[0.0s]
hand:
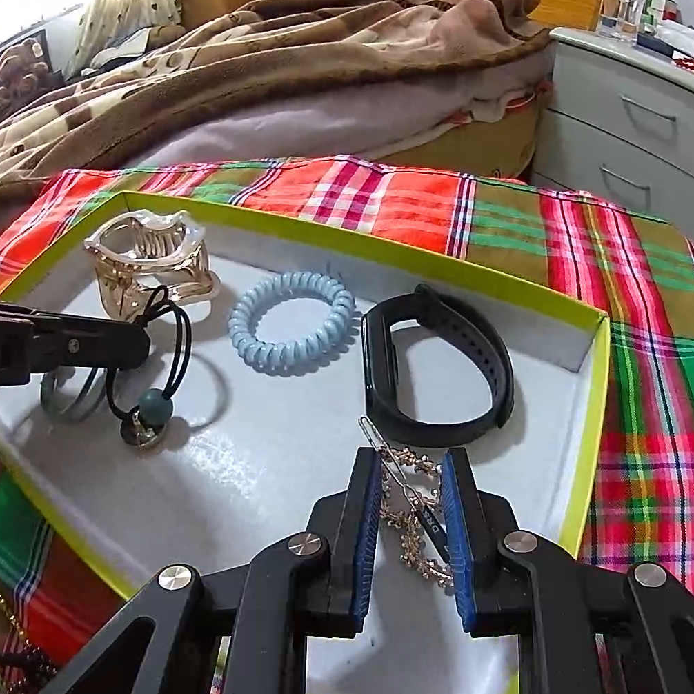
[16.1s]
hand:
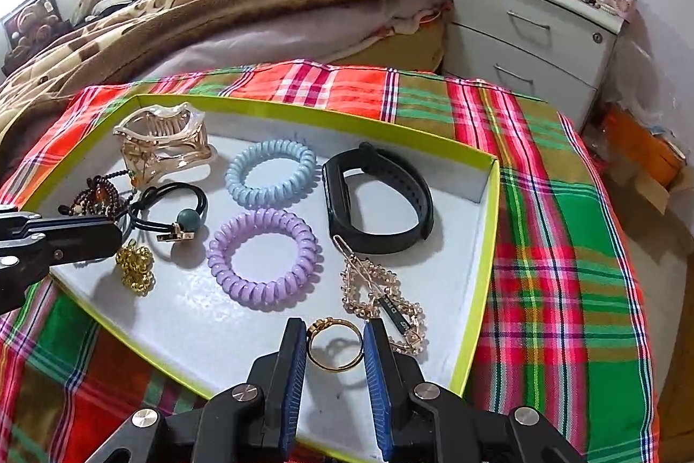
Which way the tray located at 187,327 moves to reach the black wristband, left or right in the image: right.
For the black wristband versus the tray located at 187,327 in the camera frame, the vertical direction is up.
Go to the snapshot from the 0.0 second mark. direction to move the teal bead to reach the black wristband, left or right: right
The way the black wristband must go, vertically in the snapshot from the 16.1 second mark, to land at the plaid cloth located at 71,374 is down.
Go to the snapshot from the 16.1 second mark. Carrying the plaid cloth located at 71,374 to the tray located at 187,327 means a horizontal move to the right in the frame.
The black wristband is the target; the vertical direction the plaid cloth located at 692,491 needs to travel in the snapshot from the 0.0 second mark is up.
